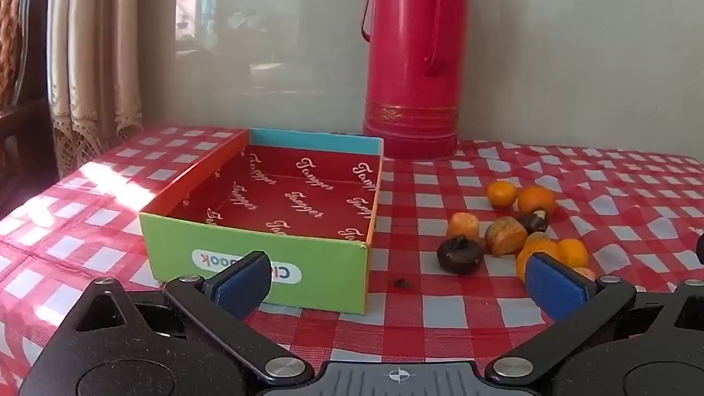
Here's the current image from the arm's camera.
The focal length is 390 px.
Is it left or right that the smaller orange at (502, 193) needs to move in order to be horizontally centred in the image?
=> Left
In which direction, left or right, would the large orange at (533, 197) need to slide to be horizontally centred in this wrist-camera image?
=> Left
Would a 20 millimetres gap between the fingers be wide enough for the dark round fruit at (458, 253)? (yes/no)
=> No
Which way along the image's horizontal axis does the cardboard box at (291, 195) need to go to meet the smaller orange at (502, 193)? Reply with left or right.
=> Right
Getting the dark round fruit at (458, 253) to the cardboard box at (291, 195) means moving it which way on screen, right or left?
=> Left
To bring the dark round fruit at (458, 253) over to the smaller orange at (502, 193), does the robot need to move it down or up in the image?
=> Up
